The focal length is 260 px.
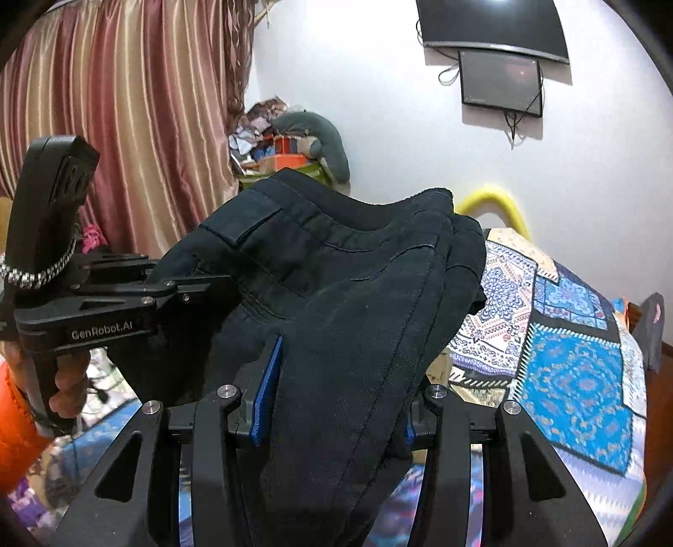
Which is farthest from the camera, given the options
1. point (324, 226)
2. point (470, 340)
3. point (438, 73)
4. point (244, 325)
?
point (438, 73)

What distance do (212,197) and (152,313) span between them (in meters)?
1.629

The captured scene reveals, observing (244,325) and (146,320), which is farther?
(244,325)

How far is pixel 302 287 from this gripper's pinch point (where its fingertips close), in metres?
0.048

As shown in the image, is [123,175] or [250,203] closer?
[250,203]

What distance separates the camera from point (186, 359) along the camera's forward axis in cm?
13.9

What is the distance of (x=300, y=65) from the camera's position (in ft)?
4.389

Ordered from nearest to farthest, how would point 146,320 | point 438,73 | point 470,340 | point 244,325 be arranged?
1. point 146,320
2. point 244,325
3. point 470,340
4. point 438,73

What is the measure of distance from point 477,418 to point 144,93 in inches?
71.96

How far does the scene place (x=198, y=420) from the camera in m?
0.062

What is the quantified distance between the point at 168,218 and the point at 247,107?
3.472 ft

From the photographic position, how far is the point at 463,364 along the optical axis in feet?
1.128

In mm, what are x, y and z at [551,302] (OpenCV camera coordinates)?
(443, 46, 379)

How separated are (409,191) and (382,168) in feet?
0.679

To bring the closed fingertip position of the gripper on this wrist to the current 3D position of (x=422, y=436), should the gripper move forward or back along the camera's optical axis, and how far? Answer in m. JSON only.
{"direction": "back", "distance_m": 0.066}

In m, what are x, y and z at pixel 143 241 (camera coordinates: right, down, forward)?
(-1.081, -0.221, 1.218)

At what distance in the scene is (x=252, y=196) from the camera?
0.621 feet

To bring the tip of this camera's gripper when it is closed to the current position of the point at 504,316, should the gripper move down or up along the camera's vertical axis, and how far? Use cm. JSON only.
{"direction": "down", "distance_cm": 3.0}

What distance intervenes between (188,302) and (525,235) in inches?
57.09

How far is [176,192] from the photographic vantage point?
1.330 metres

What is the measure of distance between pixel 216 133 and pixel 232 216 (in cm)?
164.3

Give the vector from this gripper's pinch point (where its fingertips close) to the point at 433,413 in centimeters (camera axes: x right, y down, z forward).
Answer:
(3.3, 0.7, -5.7)

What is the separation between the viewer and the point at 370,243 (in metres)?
0.159

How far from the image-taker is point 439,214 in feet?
0.489

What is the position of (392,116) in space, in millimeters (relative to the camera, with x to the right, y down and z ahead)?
(351, -912, 1219)

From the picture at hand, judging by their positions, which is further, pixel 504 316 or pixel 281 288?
pixel 504 316

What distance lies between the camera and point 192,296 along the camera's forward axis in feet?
0.442
